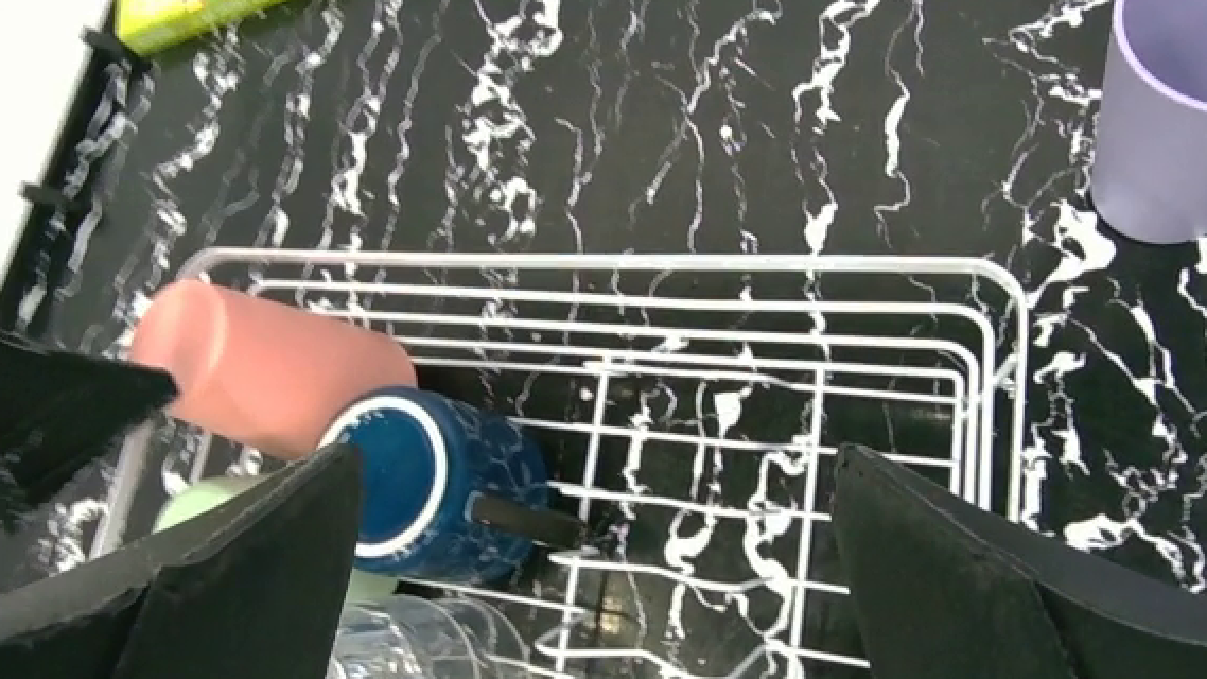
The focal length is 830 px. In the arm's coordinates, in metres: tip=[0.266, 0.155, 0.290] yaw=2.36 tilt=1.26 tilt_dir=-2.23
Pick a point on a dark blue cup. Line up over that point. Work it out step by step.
Dark blue cup: pixel (457, 510)
Going straight down, the gripper lands at: (805, 597)
Gap right in the image ≈ -0.127 m
Gap up in the image ≈ 0.032 m
Image right, in the arm's axes = (cos(yaw), sin(yaw)) = (cos(2.36), sin(2.36)) = (-0.710, 0.704)
Image up, in the arm's axes = (-sin(yaw), cos(yaw)) = (-0.704, -0.710)
Move = gap right × image right + gap up × image up = -0.127 × (-0.710, 0.704) + 0.032 × (-0.704, -0.710) = (0.068, -0.112) m
Target = tip + move = (0.266, 0.155) + (0.068, -0.112) = (0.334, 0.043) m
Distance to move = √(0.068² + (-0.112)²) = 0.131 m
Lined up to begin with (within 0.02 m)? 0.131 ≥ 0.02, so no
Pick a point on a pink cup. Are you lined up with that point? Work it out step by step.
Pink cup: pixel (264, 372)
Going straight down, the gripper lands at: (805, 597)
Gap right in the image ≈ -0.215 m
Gap up in the image ≈ 0.096 m
Image right, in the arm's axes = (cos(yaw), sin(yaw)) = (cos(2.36), sin(2.36)) = (-0.710, 0.704)
Image up, in the arm's axes = (-sin(yaw), cos(yaw)) = (-0.704, -0.710)
Move = gap right × image right + gap up × image up = -0.215 × (-0.710, 0.704) + 0.096 × (-0.704, -0.710) = (0.085, -0.220) m
Target = tip + move = (0.266, 0.155) + (0.085, -0.220) = (0.351, -0.065) m
Distance to move = √(0.085² + (-0.220)²) = 0.236 m
Lined up (within 0.02 m)? 0.236 ≥ 0.02, so no
